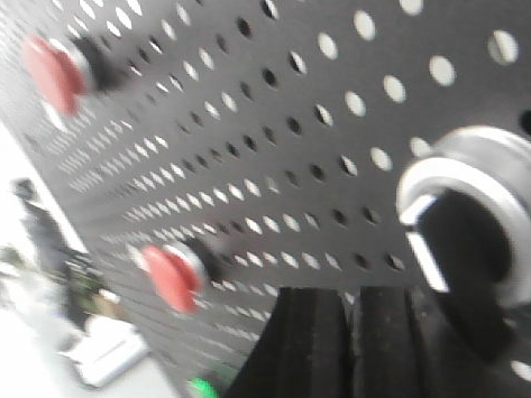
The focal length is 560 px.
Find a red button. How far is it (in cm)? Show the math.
Position in the image: (174, 278)
Edge pixels: (143, 249), (193, 299)
Size in the image = √((193 - 143)² + (299 - 249)²) = 71 px
True size ≈ 3.6 cm
Distance = focal length × true size / size in the image = 560 × 3.6 / 71 = 28.4 cm
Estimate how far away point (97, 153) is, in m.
0.351
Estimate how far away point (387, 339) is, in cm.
9.1
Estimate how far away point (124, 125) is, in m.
0.282
